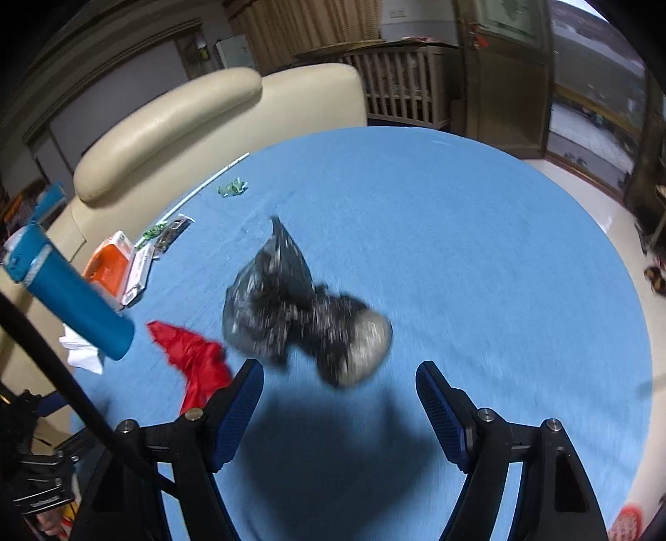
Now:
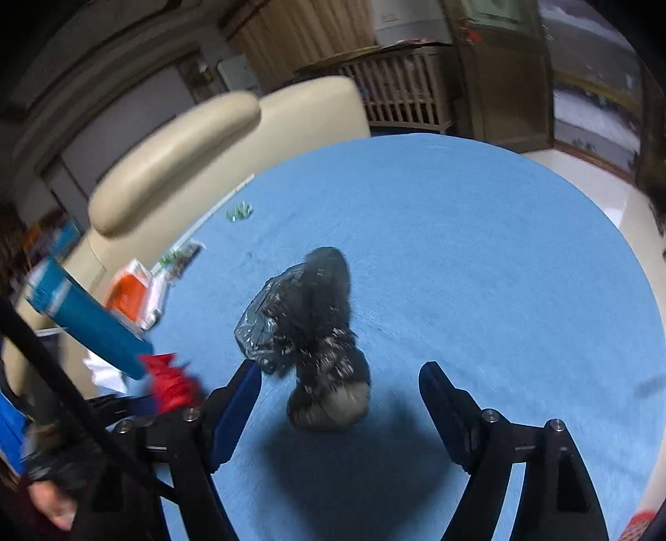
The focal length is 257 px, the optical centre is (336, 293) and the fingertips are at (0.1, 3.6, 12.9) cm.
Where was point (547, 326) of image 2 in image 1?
[545, 322]
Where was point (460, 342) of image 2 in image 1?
[465, 332]
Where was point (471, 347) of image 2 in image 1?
[476, 338]
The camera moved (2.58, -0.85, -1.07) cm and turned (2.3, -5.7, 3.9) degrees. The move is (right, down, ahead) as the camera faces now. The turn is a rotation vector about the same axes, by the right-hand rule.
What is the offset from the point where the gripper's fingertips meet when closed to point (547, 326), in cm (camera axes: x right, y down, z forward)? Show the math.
Match in image 1: (545, 322)
Lens distortion: too large to triangulate
Depth ≈ 15.8 cm
Right of the camera ≈ 17.5 cm
Down from the camera ≈ 2.7 cm
Offset = (right, down, depth) − fingertips = (17.5, 2.7, 15.8) − (0.1, 3.6, 12.9) = (17.4, -0.9, 2.9) cm
Is that point where the fingertips would close? no
